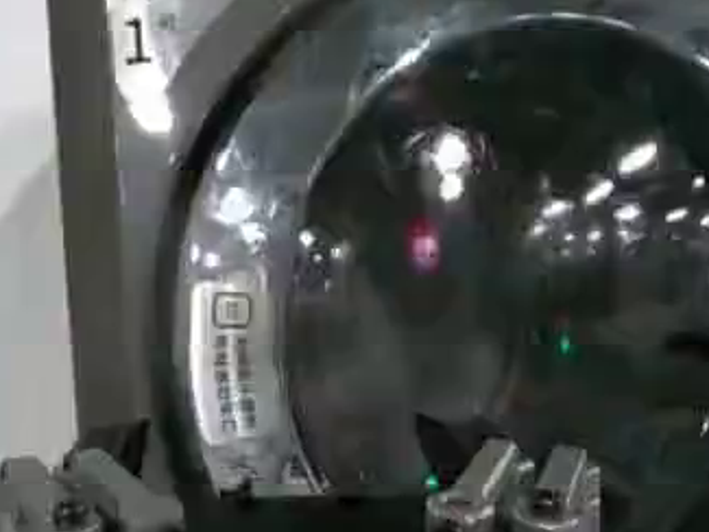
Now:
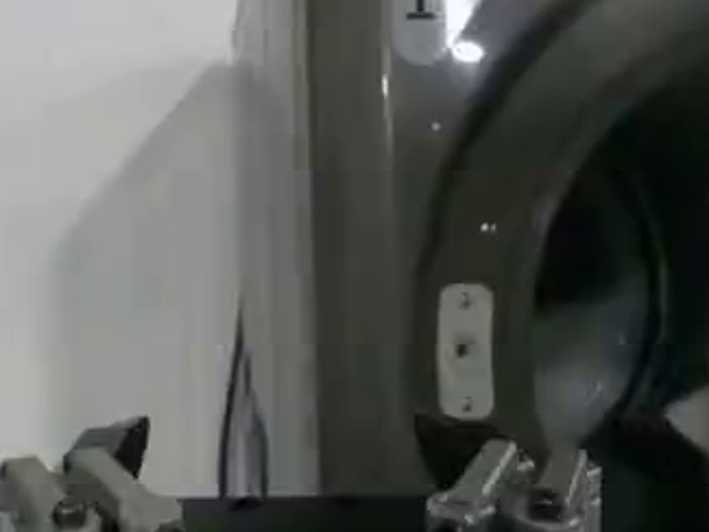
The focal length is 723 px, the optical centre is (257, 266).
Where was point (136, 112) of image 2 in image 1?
[19, 155]
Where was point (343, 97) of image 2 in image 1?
[81, 134]
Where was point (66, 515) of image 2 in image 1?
on the gripper
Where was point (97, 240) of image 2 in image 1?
out of view
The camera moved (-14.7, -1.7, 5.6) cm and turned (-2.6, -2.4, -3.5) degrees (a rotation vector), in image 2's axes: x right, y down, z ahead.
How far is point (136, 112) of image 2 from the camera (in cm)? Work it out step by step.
In image 1: (19, 155)
Lens distortion: small
Without the rotation = (19, 155) rotated by (2.6, 2.4, 3.5) degrees = (58, 109)
Disparity in x = 58 - 136 = -78 px
Pixels from centre = 58 - 257 = -199 px
Depth = (focal length · move right - pixels from centre · move ahead) / disparity = (723 · (-14.7) - (-199) · 5.6) / (-78) = (-10628.1 - (-1114.4)) / (-78) = -9513.7 / (-78) = 122.0 cm
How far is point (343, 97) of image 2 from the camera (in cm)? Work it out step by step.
In image 1: (81, 134)
Lens distortion: small
Without the rotation = (81, 134) rotated by (2.6, 2.4, 3.5) degrees = (121, 92)
Disparity in x = 121 - 343 = -222 px
Pixels from centre = 121 - 257 = -136 px
Depth = (focal length · move right - pixels from centre · move ahead) / disparity = (723 · (-14.7) - (-136) · 5.6) / (-222) = (-10628.1 - (-761.6)) / (-222) = -9866.5 / (-222) = 44.4 cm
